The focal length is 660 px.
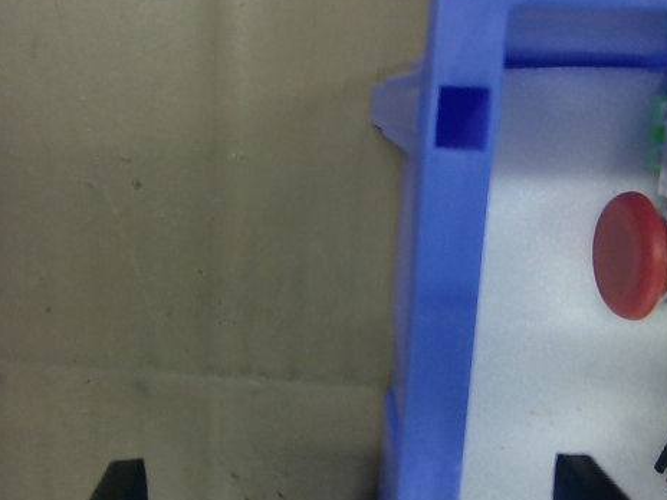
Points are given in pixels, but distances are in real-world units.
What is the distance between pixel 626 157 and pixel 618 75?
2.8cm

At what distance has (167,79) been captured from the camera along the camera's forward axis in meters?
0.24

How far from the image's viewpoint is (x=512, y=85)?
23.3 centimetres

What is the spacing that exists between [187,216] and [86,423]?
9.7 cm

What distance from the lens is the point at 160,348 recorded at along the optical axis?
0.854 ft

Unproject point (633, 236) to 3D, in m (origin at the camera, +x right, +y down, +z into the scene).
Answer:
(0.096, -0.004, 0.219)

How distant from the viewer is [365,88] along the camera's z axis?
23.8 cm

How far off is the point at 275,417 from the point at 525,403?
0.10m

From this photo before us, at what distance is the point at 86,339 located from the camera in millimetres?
259

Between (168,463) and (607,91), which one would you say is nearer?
(607,91)

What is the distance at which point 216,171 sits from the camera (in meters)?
0.24

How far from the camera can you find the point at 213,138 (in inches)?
9.51

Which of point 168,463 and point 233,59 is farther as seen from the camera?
point 168,463

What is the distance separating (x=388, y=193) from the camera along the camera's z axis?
0.808ft

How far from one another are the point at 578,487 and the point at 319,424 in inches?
5.73

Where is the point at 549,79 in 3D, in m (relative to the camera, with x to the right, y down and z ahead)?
(0.074, -0.059, 0.232)

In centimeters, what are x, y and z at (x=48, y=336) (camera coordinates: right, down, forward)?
(-11.3, 3.4, 25.9)

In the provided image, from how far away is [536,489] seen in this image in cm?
26.5

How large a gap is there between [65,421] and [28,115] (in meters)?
0.12

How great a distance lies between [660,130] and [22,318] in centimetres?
24.5
